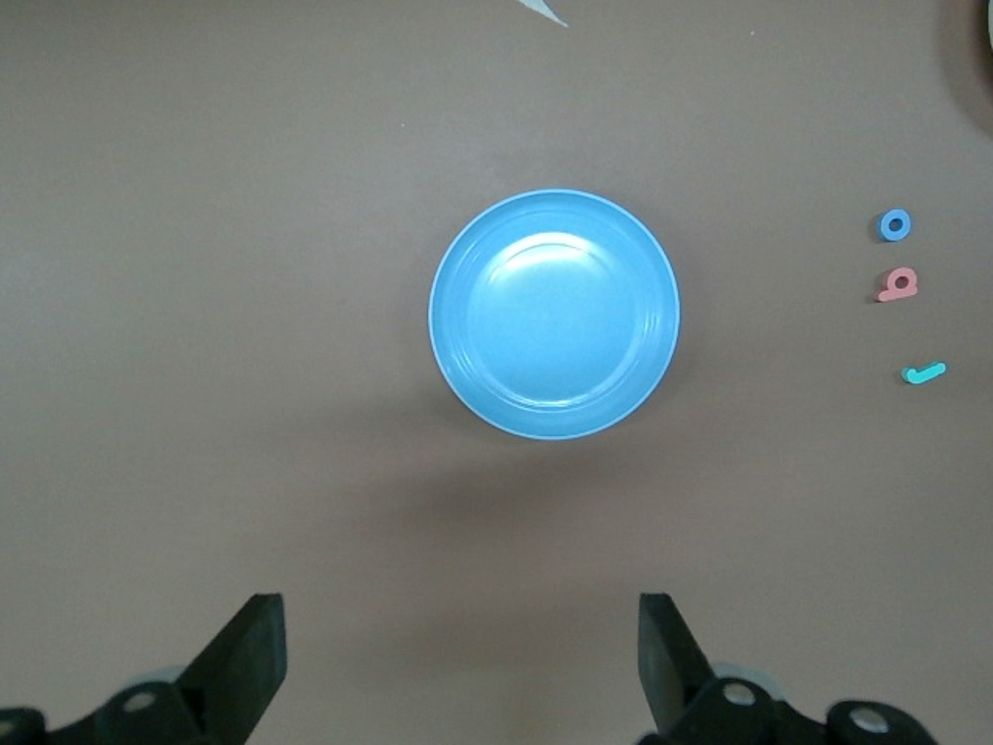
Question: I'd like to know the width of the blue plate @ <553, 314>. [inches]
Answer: 7.8

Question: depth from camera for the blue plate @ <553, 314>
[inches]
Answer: 19.3

